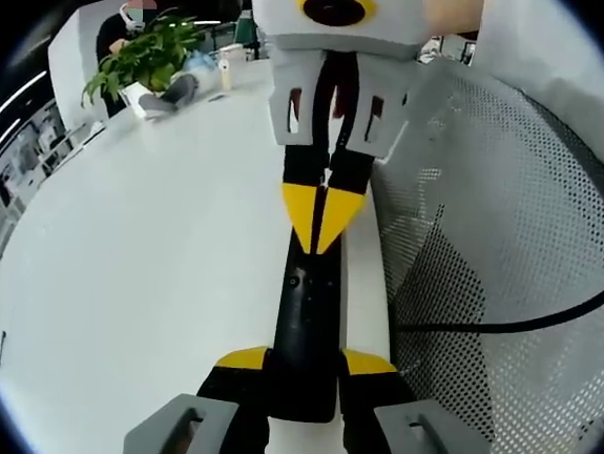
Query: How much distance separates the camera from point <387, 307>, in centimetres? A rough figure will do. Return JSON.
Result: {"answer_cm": 14}
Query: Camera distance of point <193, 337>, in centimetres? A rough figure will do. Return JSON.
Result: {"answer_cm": 12}
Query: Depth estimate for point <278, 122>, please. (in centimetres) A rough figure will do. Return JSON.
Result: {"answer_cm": 11}
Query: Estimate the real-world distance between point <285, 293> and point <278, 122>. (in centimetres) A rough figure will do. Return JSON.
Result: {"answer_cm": 10}
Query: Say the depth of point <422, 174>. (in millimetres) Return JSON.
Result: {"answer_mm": 186}
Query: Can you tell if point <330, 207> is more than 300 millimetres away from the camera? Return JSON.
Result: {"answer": false}
